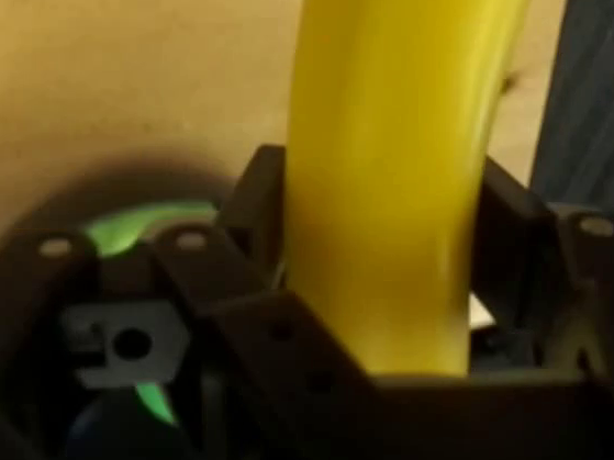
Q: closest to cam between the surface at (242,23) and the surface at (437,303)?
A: The surface at (437,303)
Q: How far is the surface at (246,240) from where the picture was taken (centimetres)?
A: Approx. 12.8 cm
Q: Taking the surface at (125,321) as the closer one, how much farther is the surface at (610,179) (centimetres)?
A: Approx. 142.7 cm
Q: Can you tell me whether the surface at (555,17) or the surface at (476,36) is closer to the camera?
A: The surface at (476,36)
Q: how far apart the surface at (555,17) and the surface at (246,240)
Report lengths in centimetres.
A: Approx. 28.7 cm
